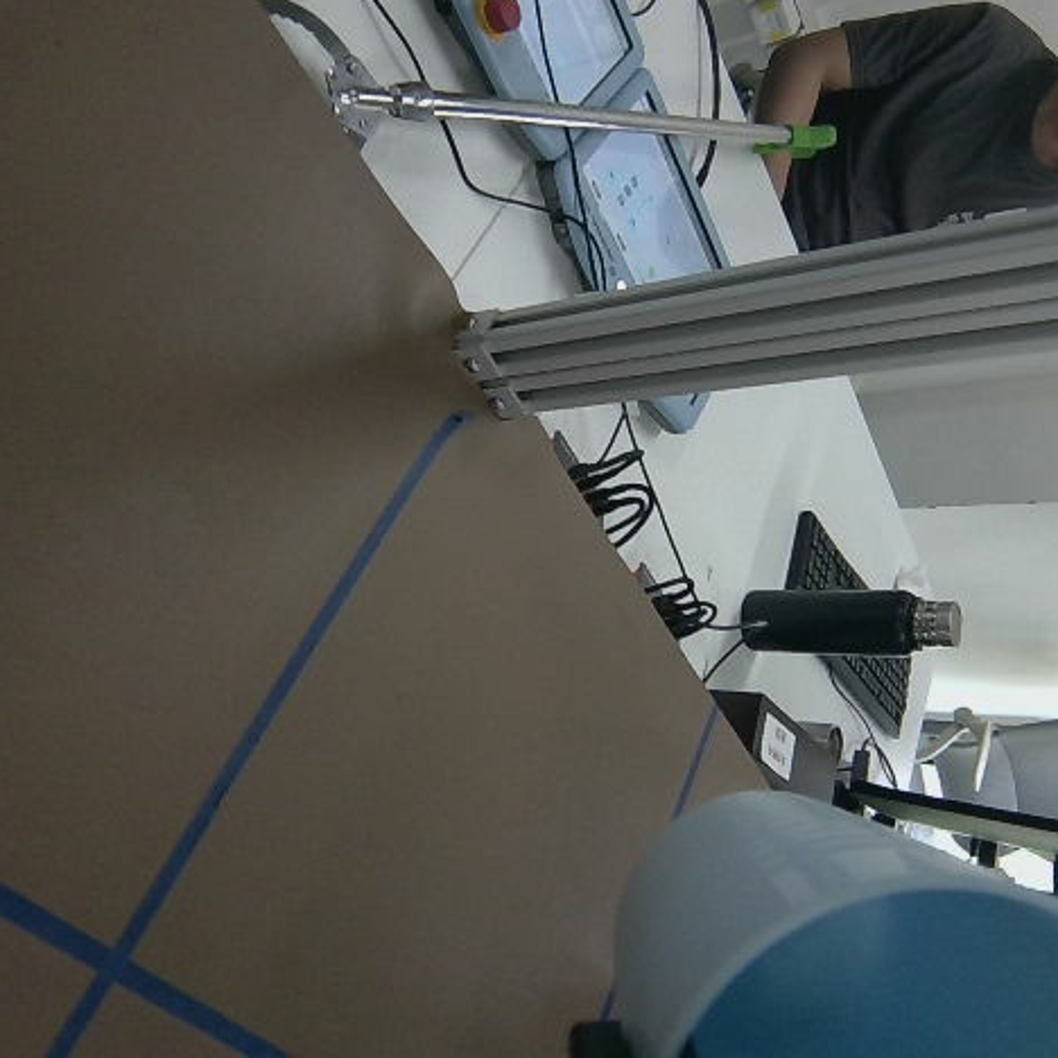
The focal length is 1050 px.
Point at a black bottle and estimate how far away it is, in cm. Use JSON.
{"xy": [819, 622], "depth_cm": 114.9}
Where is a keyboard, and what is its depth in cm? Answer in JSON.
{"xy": [830, 570], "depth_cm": 146.6}
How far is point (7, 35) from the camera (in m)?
0.416
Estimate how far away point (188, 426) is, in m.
0.492
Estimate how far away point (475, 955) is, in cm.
68.9
